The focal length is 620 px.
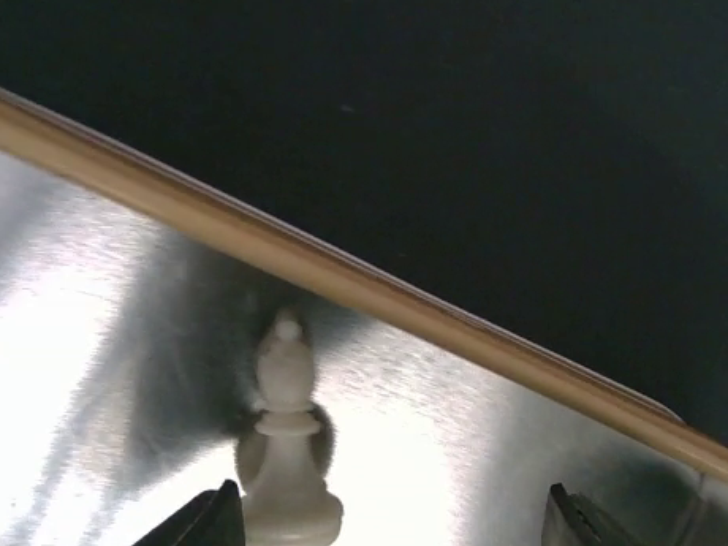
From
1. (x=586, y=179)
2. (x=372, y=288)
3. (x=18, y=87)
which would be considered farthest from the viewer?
(x=586, y=179)

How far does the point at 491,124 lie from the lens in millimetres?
118

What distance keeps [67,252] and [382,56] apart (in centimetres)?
6.4

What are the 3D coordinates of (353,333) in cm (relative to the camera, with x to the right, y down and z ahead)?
(-0.2, 1.1, 11.7)

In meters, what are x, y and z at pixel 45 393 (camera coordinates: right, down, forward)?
(-0.055, 0.021, 0.109)

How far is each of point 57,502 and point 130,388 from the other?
0.082 feet

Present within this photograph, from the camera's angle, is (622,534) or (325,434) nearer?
(622,534)

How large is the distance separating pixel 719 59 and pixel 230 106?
0.098 m

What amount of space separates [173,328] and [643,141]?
0.322 ft

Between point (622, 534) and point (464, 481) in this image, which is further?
point (464, 481)

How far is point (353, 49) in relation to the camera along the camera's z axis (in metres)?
0.112

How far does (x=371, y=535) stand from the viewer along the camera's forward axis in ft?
0.404

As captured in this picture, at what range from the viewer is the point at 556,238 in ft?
0.405

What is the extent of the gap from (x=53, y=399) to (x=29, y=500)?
0.019 meters

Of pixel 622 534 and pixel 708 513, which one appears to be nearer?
pixel 622 534

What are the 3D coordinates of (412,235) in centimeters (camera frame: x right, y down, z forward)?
(0.9, -0.7, 11.8)

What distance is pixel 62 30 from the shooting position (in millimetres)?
103

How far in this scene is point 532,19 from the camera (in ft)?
0.384

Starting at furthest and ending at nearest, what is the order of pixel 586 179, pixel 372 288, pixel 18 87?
pixel 586 179 > pixel 18 87 > pixel 372 288

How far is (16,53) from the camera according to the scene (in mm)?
102

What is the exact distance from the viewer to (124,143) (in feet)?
0.351

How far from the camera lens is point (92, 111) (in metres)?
0.106

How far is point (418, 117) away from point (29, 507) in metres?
0.099
